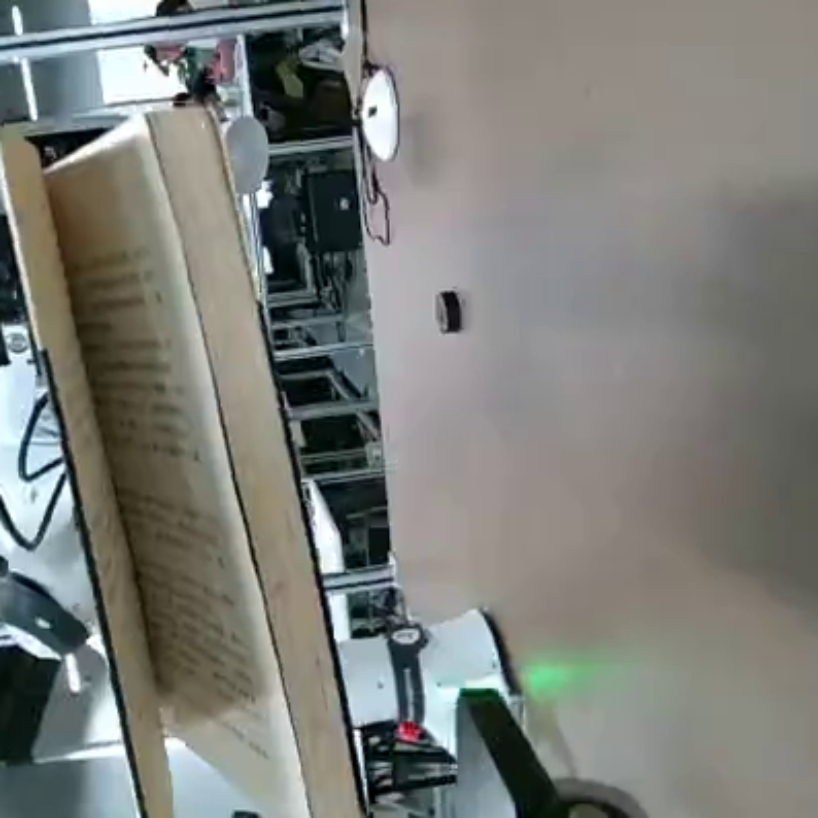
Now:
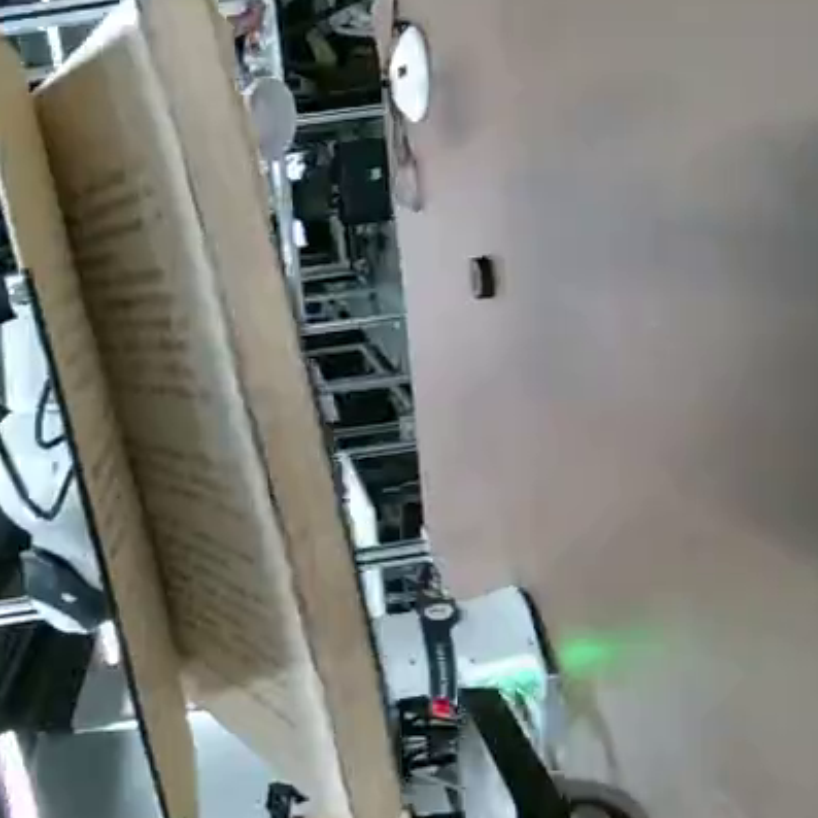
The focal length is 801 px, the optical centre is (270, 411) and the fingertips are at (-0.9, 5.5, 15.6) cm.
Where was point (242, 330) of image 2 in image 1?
[231, 400]
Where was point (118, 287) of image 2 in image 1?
[115, 353]
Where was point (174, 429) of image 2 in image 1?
[163, 482]
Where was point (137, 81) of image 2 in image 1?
[144, 182]
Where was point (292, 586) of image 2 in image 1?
[268, 626]
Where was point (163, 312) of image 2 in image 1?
[158, 378]
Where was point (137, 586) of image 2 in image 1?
[126, 625]
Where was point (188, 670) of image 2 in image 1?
[167, 703]
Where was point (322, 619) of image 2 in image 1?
[294, 655]
